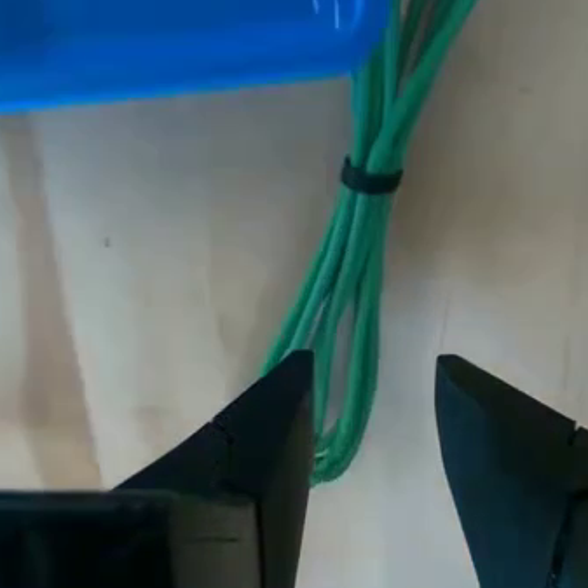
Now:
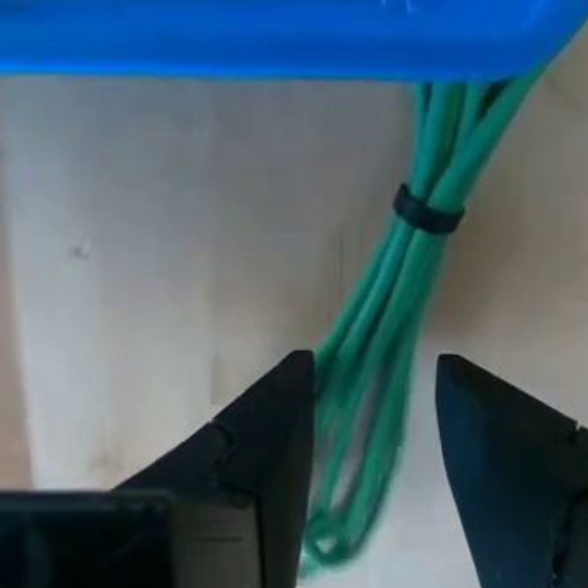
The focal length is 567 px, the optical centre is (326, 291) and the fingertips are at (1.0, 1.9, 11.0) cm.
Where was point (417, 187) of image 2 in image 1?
[356, 156]
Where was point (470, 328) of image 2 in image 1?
[428, 268]
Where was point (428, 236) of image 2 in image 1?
[371, 197]
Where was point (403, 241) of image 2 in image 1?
[350, 206]
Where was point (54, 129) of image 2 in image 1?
[79, 145]
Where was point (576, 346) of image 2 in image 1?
[524, 285]
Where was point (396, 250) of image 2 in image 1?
[345, 214]
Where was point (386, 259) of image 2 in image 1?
[337, 223]
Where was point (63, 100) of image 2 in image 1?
[83, 120]
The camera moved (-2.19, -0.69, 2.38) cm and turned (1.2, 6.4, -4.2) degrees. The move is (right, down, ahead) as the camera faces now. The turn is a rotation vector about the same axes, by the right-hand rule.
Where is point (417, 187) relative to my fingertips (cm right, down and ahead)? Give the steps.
In image 1: (356, 156)
Lens distortion: small
With the camera's turn undone = (356, 156) rotated by (-1.2, -6.4, 4.2) degrees = (302, 169)
Shift in x = 302 - 417 = -115 px
Pixels from centre = 302 - 326 = -24 px
Depth = (focal length × move right - pixels from centre × move ahead) / shift = (567 × (-2.19) - (-24) × 2.38) / (-115) = (-1241.73 - (-57.12)) / (-115) = -1184.61 / (-115) = 10.3 cm
Right of the camera = (x - centre x) × depth / focal length = (417 - 326) × 10.3 / 567 = 1.7 cm
Down from the camera = (y - centre y) × depth / focal length = (187 - 291) × 10.3 / 567 = -1.9 cm
Offset = (right, down, depth) - fingertips = (1.7, -1.9, 10.3) - (1.0, 1.9, 11.0) = (0.7, -3.8, -0.7) cm
Between the fingers? no
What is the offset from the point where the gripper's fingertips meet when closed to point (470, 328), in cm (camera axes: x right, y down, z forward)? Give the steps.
In image 1: (428, 268)
Lens distortion: small
With the camera's turn undone = (428, 268) rotated by (-1.2, -6.4, 4.2) degrees = (365, 285)
Shift in x = 365 - 470 = -105 px
Pixels from centre = 365 - 326 = 39 px
Depth = (focal length × move right - pixels from centre × move ahead) / shift = (567 × (-2.19) - 39 × 2.38) / (-105) = (-1241.73 - 92.82) / (-105) = -1334.55 / (-105) = 12.7 cm
Right of the camera = (x - centre x) × depth / focal length = (470 - 326) × 12.7 / 567 = 3.2 cm
Down from the camera = (y - centre y) × depth / focal length = (328 - 291) × 12.7 / 567 = 0.8 cm
Offset = (right, down, depth) - fingertips = (3.2, 0.8, 12.7) - (1.0, 1.9, 11.0) = (2.2, -1.1, 1.7) cm
Between the fingers? no
